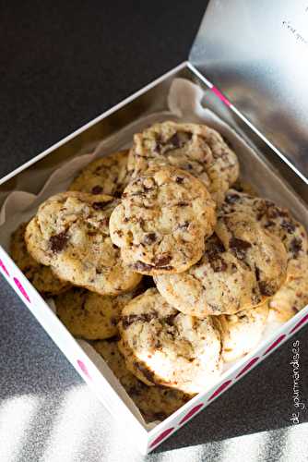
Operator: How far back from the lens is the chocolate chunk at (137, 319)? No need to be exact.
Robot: 610 mm.
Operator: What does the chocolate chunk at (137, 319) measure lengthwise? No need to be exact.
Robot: 22 mm.
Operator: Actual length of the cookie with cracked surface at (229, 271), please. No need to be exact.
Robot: 79 mm.
